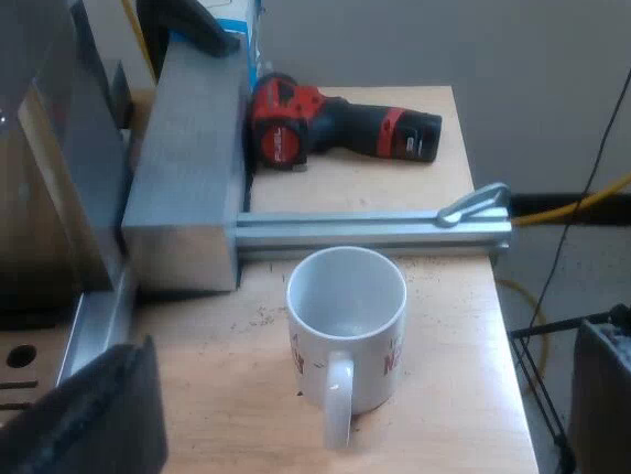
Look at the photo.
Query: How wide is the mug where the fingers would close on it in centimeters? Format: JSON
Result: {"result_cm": 7.6}
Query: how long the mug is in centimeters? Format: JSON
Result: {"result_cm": 13.6}
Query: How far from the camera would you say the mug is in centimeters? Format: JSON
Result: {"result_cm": 51.5}
